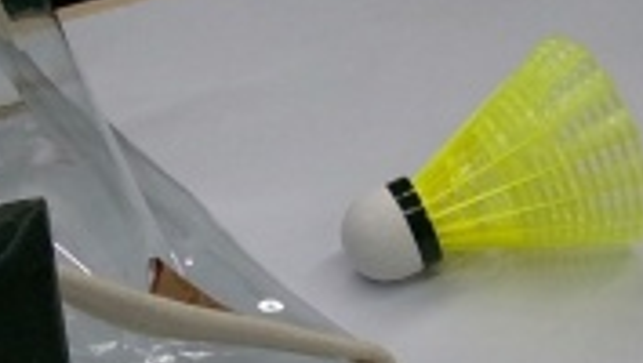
Please tell me the depth of point 23,165 as seen from the camera. Reply in plain English.
Point 23,165 has a depth from the camera of 303 millimeters.
What's the spatial distance between point 125,197 and point 474,219? Reply in plain English.
The distance separating point 125,197 and point 474,219 is roughly 125 millimeters.
Estimate the distance from the camera to point 601,313. Reply in plain English.
Looking through the camera, point 601,313 is about 205 millimeters away.
Which one is closer up, point 125,197 or point 423,317? Reply in plain English.
Of point 125,197 and point 423,317, the lower depth value goes to point 423,317.
What's the range from the camera to point 445,226? Reply in plain English.
In camera coordinates, point 445,226 has a depth of 215 millimeters.
depth of point 474,219
Reply in plain English.
Seen from the camera, point 474,219 lies at a depth of 214 millimeters.
